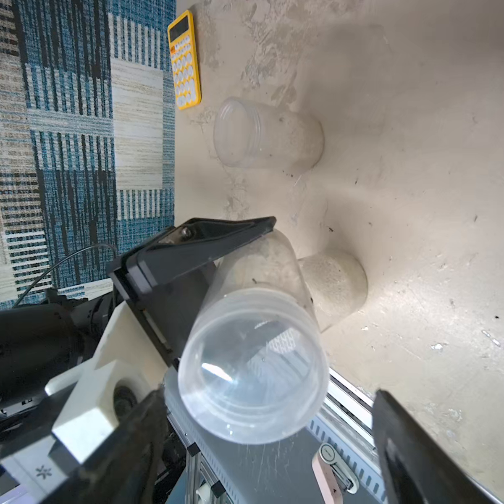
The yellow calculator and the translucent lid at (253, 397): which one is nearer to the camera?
The translucent lid
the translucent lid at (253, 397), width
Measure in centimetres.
Approximately 5.2 centimeters
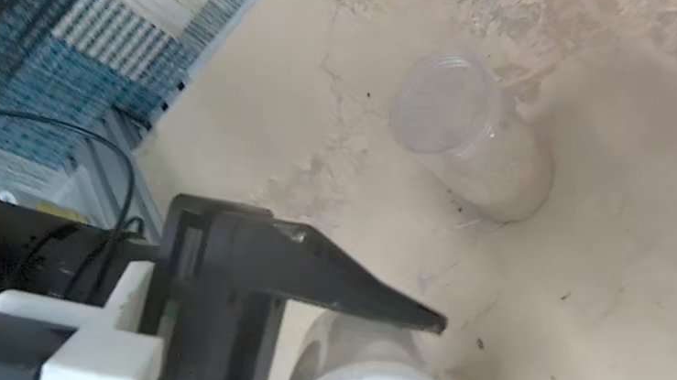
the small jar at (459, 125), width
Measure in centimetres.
Approximately 5.8 centimeters
